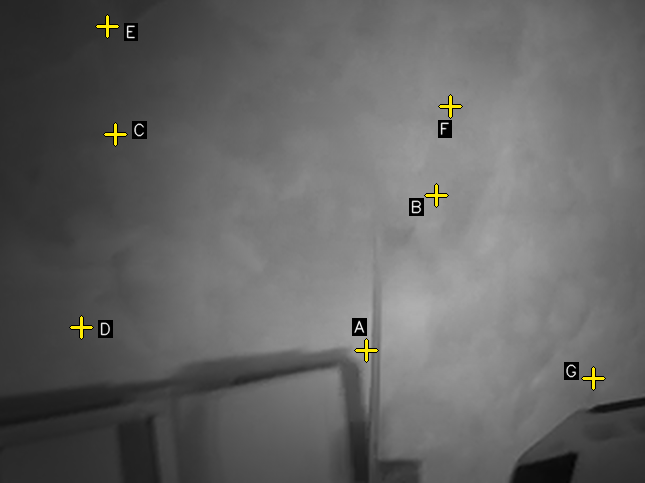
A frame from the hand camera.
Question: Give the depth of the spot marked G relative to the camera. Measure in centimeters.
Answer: About 44.5 cm.

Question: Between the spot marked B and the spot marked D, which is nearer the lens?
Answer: The spot marked D.

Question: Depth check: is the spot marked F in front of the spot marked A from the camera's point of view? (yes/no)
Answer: No.

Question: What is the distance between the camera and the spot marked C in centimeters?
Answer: About 26.5 cm.

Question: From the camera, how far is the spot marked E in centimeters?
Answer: About 26.8 cm.

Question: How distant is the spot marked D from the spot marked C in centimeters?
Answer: About 6.1 cm.

